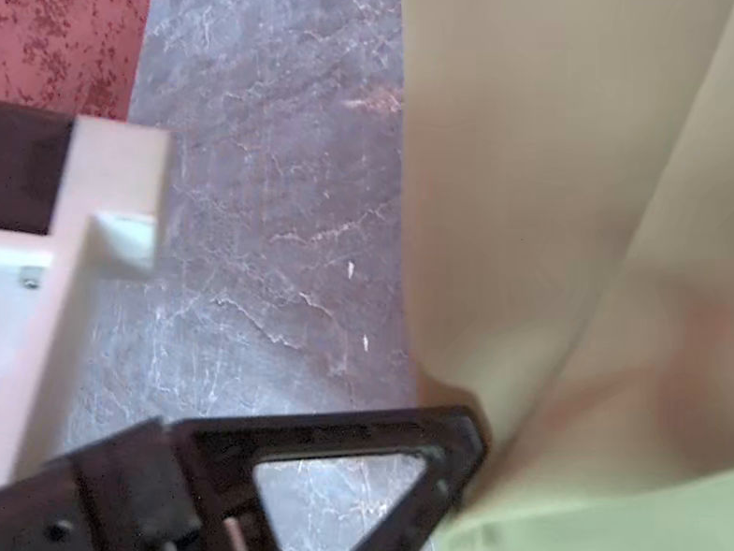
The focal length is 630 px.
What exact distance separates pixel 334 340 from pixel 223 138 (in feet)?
0.434

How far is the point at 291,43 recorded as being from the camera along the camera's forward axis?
303 mm

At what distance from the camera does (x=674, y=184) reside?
15.8 cm

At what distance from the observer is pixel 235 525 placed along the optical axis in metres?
0.136

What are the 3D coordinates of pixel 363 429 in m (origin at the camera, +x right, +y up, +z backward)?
(0.000, -0.036, -0.161)

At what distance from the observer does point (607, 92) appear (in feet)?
0.585

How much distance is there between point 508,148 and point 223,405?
18.6 cm

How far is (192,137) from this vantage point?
1.189 feet

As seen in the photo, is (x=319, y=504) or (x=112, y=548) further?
(x=319, y=504)

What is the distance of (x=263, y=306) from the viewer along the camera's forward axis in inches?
11.80

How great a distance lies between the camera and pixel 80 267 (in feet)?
0.493

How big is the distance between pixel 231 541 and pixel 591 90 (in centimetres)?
14.8

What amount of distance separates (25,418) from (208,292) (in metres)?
0.203

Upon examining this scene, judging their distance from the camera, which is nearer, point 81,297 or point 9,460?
point 9,460

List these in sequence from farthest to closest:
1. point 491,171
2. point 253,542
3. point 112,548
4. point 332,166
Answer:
point 332,166 > point 491,171 > point 253,542 > point 112,548

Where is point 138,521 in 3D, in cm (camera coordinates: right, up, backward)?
(-3.6, -3.8, -11.2)

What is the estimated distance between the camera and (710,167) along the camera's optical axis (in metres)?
0.151

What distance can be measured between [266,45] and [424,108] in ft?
0.383

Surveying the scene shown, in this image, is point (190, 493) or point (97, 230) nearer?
point (190, 493)

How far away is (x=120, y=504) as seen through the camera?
11.2 cm

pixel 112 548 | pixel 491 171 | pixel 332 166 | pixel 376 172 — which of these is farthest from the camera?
pixel 332 166

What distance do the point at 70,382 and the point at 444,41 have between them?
16.0 centimetres

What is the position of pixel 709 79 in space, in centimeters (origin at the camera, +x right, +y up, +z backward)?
(9.1, 4.9, -15.5)
